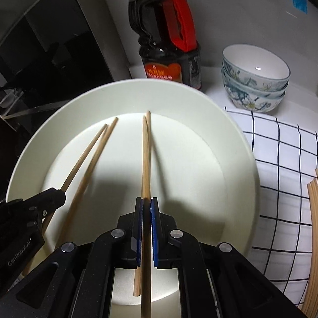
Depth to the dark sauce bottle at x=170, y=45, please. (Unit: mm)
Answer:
183 millimetres
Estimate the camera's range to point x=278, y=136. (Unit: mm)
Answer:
190 millimetres
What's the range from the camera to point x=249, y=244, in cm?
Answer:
7.8 centimetres
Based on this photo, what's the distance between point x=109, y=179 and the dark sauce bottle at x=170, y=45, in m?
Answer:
0.206 metres
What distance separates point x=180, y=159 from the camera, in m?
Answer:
0.184 metres
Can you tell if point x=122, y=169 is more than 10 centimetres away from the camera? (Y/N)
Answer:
Y
